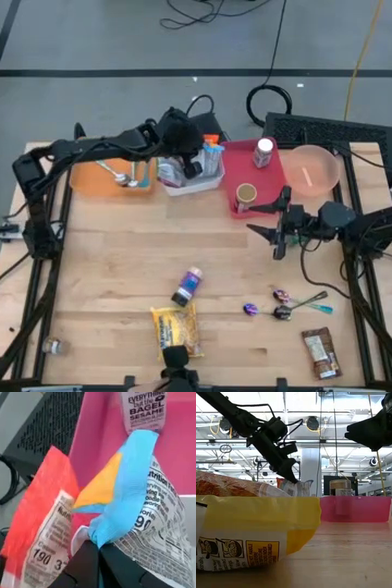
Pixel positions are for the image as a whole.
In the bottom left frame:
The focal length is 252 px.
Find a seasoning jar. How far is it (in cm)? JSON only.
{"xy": [142, 393], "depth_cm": 23.3}
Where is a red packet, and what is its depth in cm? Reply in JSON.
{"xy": [41, 537], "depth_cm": 12.1}
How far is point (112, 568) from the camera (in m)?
0.077
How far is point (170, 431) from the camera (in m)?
0.278
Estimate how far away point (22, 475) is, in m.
0.840
